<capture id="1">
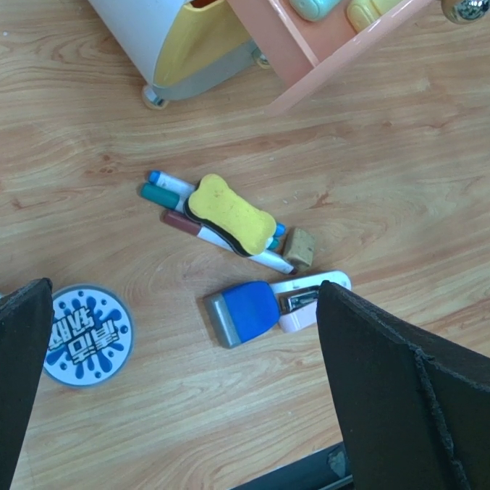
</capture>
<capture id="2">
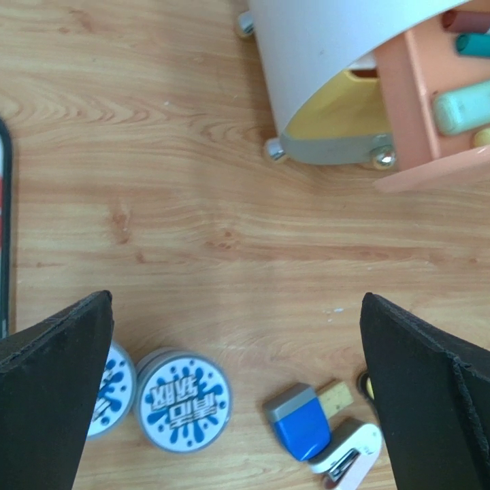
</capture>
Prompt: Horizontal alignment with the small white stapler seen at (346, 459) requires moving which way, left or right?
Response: right

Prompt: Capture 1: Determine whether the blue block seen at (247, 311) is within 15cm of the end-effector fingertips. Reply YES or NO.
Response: NO

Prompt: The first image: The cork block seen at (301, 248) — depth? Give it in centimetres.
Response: 39.1cm

